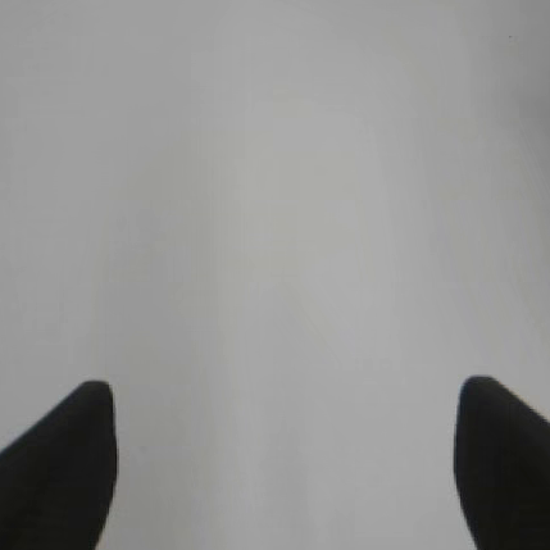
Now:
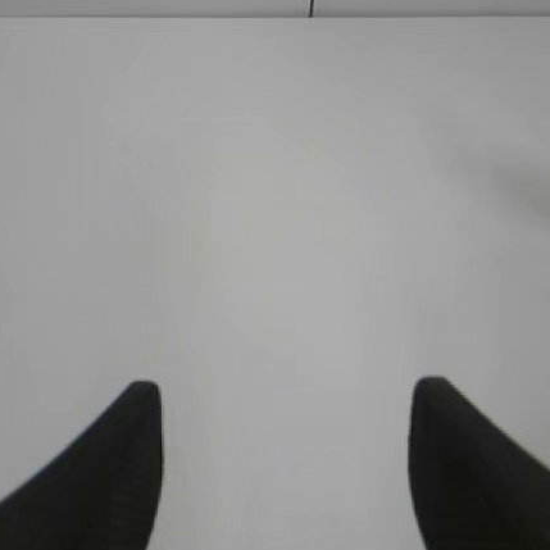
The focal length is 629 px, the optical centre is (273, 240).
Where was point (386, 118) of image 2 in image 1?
[421, 46]
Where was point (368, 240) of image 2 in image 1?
[394, 207]
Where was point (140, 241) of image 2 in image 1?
[148, 208]
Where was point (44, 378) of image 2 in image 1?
[54, 371]
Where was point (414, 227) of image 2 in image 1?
[446, 191]
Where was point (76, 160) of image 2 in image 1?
[74, 104]
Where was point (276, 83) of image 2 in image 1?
out of view
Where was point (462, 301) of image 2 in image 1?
[491, 284]
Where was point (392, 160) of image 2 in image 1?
[426, 104]
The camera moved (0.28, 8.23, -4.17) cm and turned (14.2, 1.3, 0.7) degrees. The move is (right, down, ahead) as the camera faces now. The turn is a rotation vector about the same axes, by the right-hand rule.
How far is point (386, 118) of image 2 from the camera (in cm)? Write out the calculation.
In image 1: (421, 46)
Lens distortion: small
With the camera's turn undone = (421, 46) rotated by (-14.2, -1.3, -0.7) degrees = (399, 207)
Disparity in y = 207 - 118 = 89 px
Pixels from centre = 207 - 240 = -33 px
Depth = (focal length × move down - pixels from centre × move ahead) / disparity = (629 × 8.23 - (-33) × (-4.17)) / 89 = (5176.67 - 137.61) / 89 = 5039.06 / 89 = 56.6 cm
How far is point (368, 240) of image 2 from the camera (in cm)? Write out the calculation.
In image 1: (394, 207)
Lens distortion: small
With the camera's turn undone = (394, 207) rotated by (-14.2, -1.3, -0.7) degrees = (382, 363)
Disparity in y = 363 - 240 = 123 px
Pixels from centre = 363 - 240 = 123 px
Depth = (focal length × move down - pixels from centre × move ahead) / disparity = (629 × 8.23 - 123 × (-4.17)) / 123 = (5176.67 - (-512.91)) / 123 = 5689.58 / 123 = 46.3 cm
